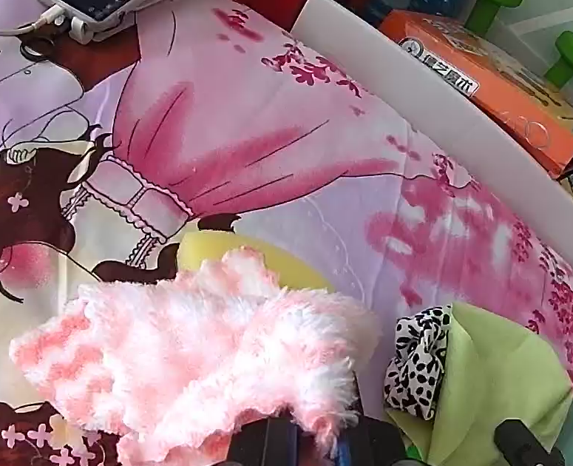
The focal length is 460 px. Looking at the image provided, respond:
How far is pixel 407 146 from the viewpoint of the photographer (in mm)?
353

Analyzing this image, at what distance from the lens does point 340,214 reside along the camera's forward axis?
0.941ft

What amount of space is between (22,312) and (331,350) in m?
0.15

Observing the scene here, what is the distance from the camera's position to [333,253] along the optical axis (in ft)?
0.89

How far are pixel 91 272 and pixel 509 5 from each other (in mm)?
560

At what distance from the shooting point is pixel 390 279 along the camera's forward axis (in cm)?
27.7

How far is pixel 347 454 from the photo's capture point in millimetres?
82

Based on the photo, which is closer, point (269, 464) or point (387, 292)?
point (269, 464)

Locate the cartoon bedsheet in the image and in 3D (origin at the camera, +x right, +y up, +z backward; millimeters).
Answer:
(237, 146), at (-31, 54, -280)

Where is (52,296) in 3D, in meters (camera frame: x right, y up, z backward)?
(-0.110, -0.028, -0.192)

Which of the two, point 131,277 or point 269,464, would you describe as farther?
point 131,277

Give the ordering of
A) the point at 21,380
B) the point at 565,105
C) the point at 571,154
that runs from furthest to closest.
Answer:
the point at 565,105, the point at 571,154, the point at 21,380

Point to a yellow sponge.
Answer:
[275,261]

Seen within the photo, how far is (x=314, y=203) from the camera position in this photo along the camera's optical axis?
0.929 feet

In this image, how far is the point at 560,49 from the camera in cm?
50.4

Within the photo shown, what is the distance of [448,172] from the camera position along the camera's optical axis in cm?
36.3

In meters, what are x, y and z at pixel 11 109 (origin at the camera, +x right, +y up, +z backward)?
(-0.156, 0.073, -0.218)

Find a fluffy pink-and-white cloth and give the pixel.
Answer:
(193, 353)

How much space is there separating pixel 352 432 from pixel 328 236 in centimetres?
18.9

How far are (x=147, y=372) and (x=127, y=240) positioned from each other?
0.12 metres

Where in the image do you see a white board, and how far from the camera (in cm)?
[459, 123], 38.0 cm
